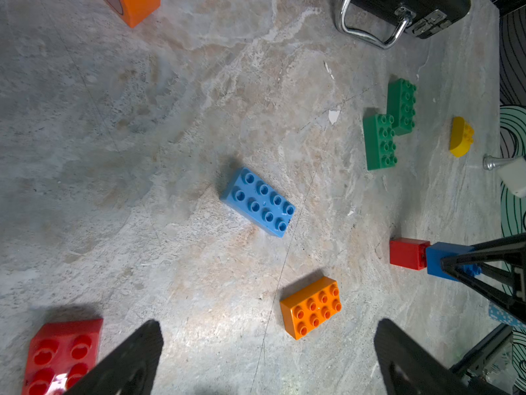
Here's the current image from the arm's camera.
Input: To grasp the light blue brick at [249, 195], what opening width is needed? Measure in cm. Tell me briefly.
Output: The width across the light blue brick at [249, 195] works out to 3.2 centimeters.
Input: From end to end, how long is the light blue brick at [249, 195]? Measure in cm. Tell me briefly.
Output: The longest measurement of the light blue brick at [249, 195] is around 6.6 centimeters.
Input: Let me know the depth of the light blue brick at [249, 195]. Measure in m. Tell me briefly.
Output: The z-distance from the camera to the light blue brick at [249, 195] is 0.188 meters.
